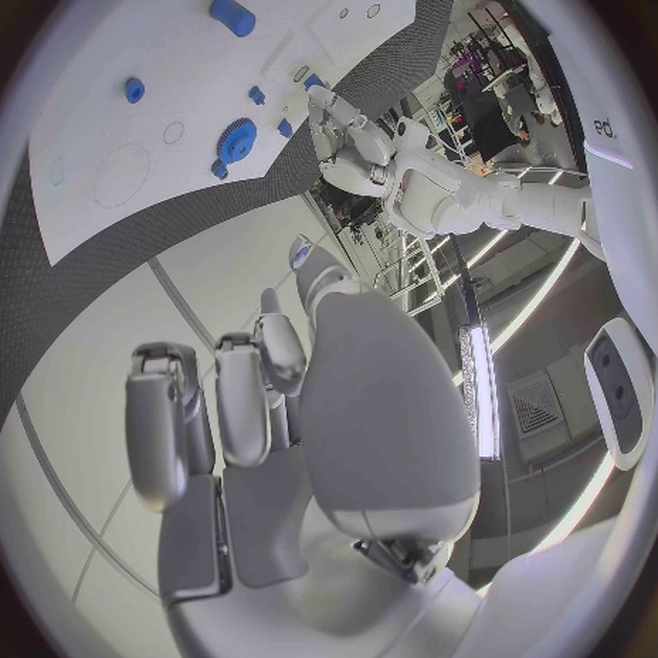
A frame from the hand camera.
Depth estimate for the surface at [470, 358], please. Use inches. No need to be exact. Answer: Roughly 22 in.
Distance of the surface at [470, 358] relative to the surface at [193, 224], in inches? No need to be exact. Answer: Roughly 33 in.
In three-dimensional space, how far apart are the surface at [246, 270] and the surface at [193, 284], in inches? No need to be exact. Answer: Roughly 13 in.
